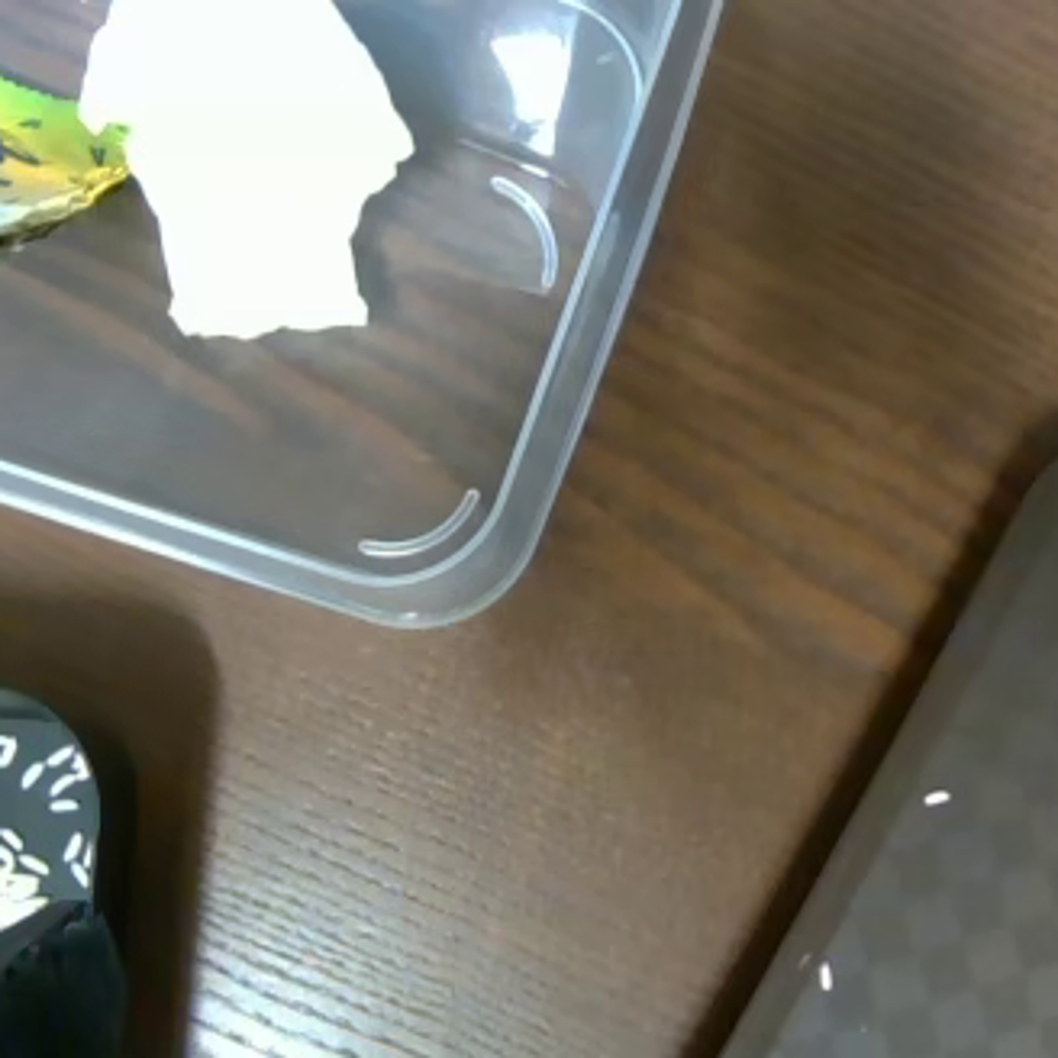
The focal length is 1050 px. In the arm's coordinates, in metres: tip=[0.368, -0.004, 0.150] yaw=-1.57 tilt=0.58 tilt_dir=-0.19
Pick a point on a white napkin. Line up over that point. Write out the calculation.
White napkin: pixel (240, 82)
Going straight down, the gripper lands at: (528, 795)
Error right in the picture ~ -0.067 m
Error up in the picture ~ 0.152 m
Picture right, in the arm's axes = (cos(yaw), sin(yaw)) = (cos(-1.57), sin(-1.57)) = (0.001, -1.000)
Picture up, in the arm's axes = (-sin(yaw), cos(yaw)) = (1.000, 0.001)
Move = error right * picture right + error up * picture up = -0.067 * (0.001, -1.000) + 0.152 * (1.000, 0.001) = (0.152, 0.067) m
New position = tip + move = (0.368, -0.004) + (0.152, 0.067) = (0.520, 0.063) m
Distance to move = sqrt(0.152**2 + 0.067**2) = 0.166 m
Already lined up (within 0.02 m)? 0.166 >= 0.02, so no
